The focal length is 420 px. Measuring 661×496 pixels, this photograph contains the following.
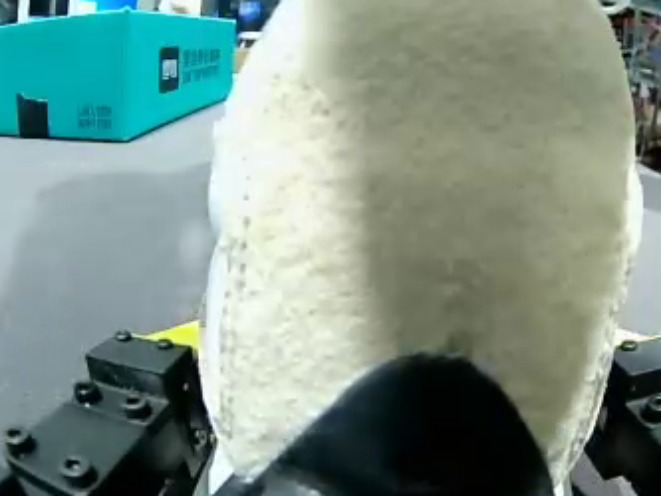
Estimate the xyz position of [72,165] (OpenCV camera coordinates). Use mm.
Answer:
(-245, -61, 335)

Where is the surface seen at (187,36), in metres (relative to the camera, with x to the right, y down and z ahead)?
(-0.206, -0.270, 0.495)

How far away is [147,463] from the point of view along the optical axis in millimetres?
59

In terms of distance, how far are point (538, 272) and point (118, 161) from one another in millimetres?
383

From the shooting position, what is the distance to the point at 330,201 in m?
0.05

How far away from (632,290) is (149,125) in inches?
19.17

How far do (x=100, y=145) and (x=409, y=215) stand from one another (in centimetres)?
44.7

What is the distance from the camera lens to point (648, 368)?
0.196 ft

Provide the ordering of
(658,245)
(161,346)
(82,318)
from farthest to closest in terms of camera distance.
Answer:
(658,245)
(82,318)
(161,346)

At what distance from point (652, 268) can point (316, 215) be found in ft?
0.77

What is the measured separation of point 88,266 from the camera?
7.59 inches

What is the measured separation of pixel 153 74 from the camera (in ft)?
1.43

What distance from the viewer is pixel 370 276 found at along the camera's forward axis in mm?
50

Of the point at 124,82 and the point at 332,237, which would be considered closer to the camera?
the point at 332,237

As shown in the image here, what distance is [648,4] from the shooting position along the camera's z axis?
70.52 inches

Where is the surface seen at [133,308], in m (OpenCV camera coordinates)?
(-0.086, 0.029, 0.168)

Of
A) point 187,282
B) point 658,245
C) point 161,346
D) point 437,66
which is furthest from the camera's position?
point 658,245

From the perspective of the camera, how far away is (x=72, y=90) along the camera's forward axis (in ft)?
1.27

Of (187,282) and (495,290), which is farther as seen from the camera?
(187,282)

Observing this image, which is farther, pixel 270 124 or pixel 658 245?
pixel 658 245

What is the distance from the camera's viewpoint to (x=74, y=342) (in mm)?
143

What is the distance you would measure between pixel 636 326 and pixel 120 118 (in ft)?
1.55
